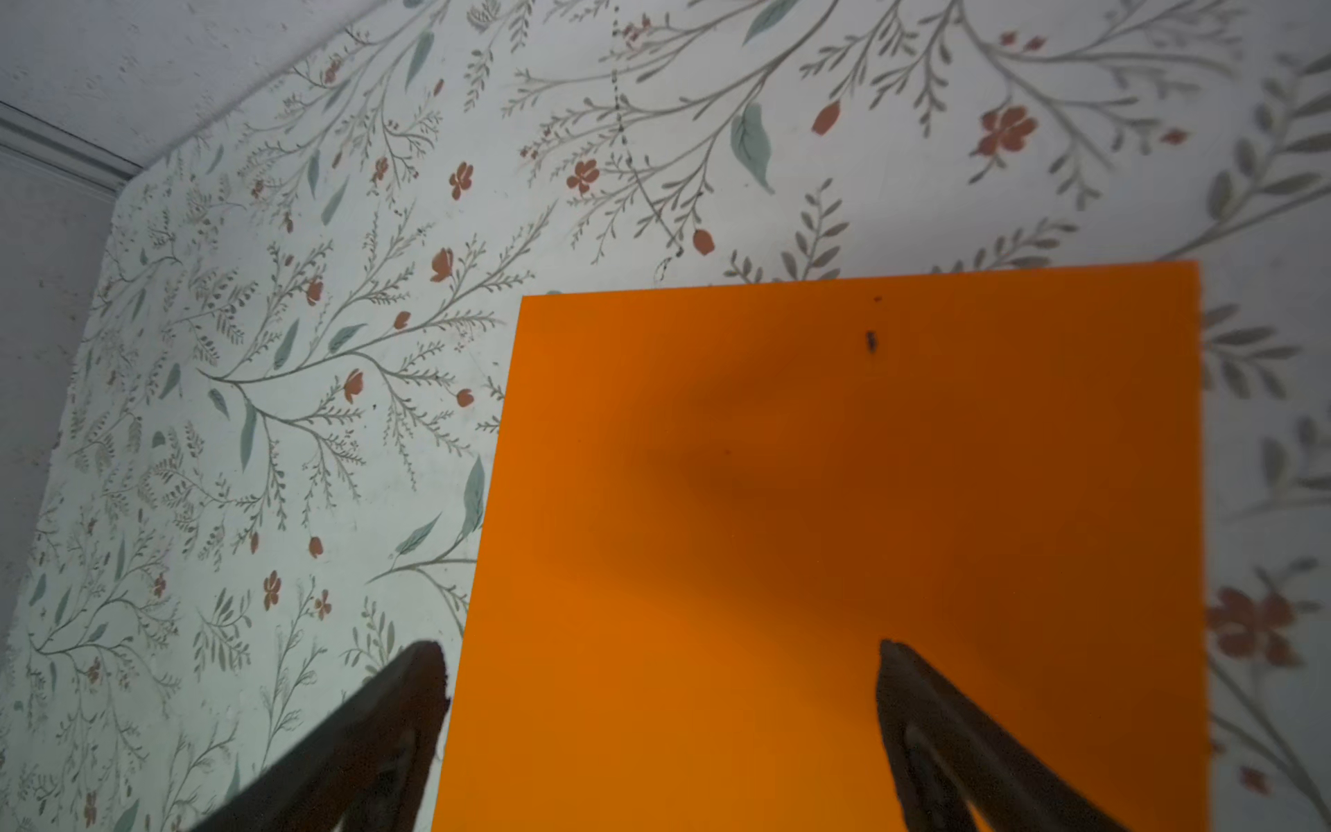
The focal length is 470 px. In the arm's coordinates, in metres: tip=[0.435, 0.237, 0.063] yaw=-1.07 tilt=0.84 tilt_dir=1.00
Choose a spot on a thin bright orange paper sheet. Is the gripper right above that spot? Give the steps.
Thin bright orange paper sheet: at (769, 495)
Where the gripper would land: (730, 630)
Offset right in the picture ≈ 0.014 m
Offset up in the picture ≈ 0.034 m
Picture right, in the arm's axes = (cos(yaw), sin(yaw)) = (cos(-1.07), sin(-1.07)) = (0.480, -0.877)
Picture up, in the arm's axes = (-sin(yaw), cos(yaw)) = (0.877, 0.480)
Move = offset right × picture right + offset up × picture up = 0.014 × (0.480, -0.877) + 0.034 × (0.877, 0.480) = (0.037, 0.004) m
Goal = tip + move = (0.435, 0.237) + (0.037, 0.004) = (0.472, 0.241) m
Distance to move = √(0.037² + 0.004²) = 0.037 m
Lined up (within 0.02 m)? 0.037 ≥ 0.02, so no
